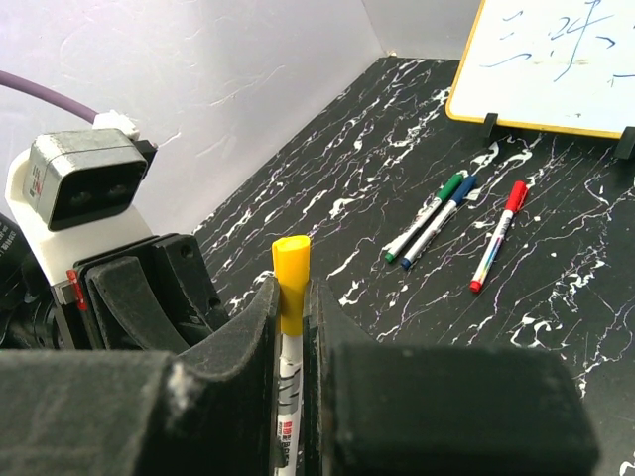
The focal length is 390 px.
The yellow cap @ x=290, y=260 closer than 10 centimetres to the lens?
Answer:
no
the depth at the spot at pixel x=53, y=396? Don't use digits.
Answer:
three centimetres
What's farther from the viewpoint: the spot at pixel x=318, y=349 or the spot at pixel x=261, y=115?
Answer:
the spot at pixel x=261, y=115
is the spot at pixel x=571, y=444 closer than 6.3 centimetres to the camera
Answer:
yes
How long would a straight line from the yellow cap @ x=290, y=260 to the spot at pixel x=318, y=349 be? Don't use digits.
Answer:
six centimetres
